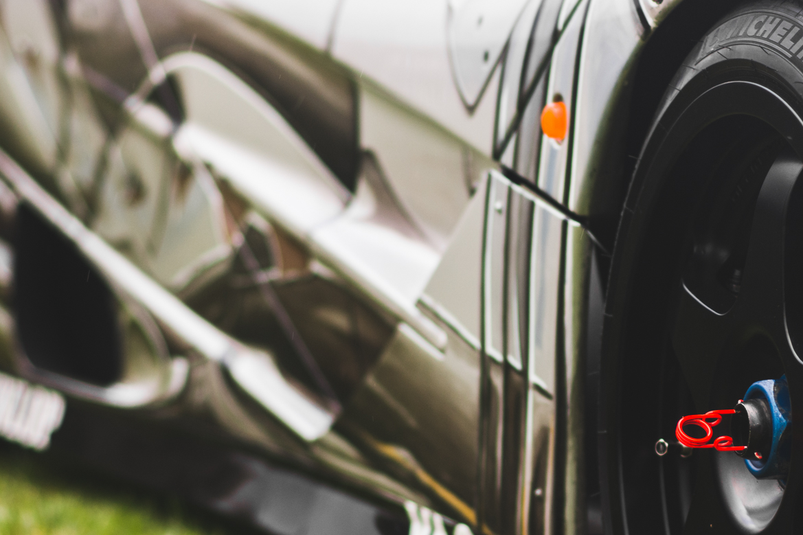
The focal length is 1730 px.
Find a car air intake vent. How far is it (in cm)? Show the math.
Position in the image: (63, 306)
Edges: (20, 209), (99, 385)
Size in pixels = sqrt((99 - 20)^2 + (385 - 209)^2) = 193 px
Physical size: about 27.8 cm
Depth = focal length * physical size / size in pixels = 1730 * 27.8 / 193 = 249.2 cm
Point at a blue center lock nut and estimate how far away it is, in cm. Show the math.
Position in the image: (764, 428)
Edges: (764, 380), (764, 479)
Size in pixels = 479 - 380 = 99 px
Physical size: about 7.7 cm
Depth = focal length * physical size / size in pixels = 1730 * 7.7 / 99 = 134.6 cm
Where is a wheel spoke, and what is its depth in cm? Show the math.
Position in the image: (770, 247)
Edges: (760, 325), (783, 153)
Size in pixels = sqrt((783 - 760)^2 + (325 - 153)^2) = 174 px
Physical size: about 13.5 cm
Depth = focal length * physical size / size in pixels = 1730 * 13.5 / 174 = 134.2 cm
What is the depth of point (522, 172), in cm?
154.7
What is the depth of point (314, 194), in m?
1.824
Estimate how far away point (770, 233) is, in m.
1.342
